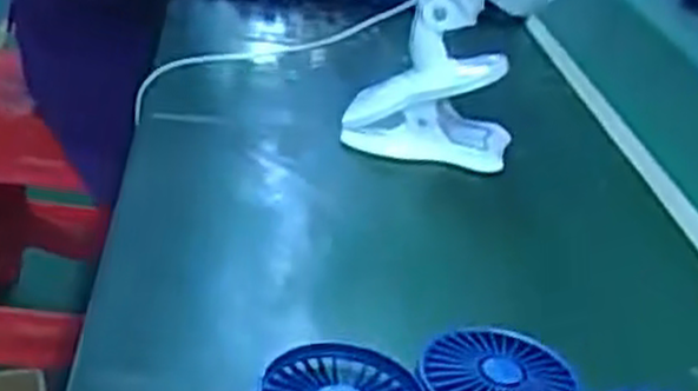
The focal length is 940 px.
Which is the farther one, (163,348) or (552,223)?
(552,223)

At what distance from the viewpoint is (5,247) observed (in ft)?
5.455

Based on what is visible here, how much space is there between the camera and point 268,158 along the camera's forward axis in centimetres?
75.0

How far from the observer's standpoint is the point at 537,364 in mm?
526

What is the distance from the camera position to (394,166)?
2.538 feet

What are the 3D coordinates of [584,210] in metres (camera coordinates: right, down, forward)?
(0.198, 0.013, 0.804)

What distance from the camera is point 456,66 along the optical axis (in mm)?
794

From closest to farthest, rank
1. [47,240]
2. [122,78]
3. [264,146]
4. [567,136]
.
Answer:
[264,146]
[567,136]
[122,78]
[47,240]

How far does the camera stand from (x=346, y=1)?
1141mm

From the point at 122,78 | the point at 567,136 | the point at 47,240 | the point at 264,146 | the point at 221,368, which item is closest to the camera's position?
the point at 221,368

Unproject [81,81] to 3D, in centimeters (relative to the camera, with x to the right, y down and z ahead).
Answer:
(-35.6, -15.2, 124.5)

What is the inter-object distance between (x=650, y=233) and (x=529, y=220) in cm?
9.9

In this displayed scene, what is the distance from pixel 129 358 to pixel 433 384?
166 millimetres

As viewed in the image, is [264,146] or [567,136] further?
[567,136]

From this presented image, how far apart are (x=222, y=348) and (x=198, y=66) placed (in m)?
0.376

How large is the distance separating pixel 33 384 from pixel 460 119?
2.189 ft

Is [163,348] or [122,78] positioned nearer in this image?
[163,348]

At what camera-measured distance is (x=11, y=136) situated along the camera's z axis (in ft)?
4.036

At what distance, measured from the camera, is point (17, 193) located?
1553 millimetres

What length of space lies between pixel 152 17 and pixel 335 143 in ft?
1.332

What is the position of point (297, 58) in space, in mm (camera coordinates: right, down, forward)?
(-50, -133, 915)

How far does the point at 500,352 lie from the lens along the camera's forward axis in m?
0.529

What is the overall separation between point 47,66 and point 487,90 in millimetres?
691
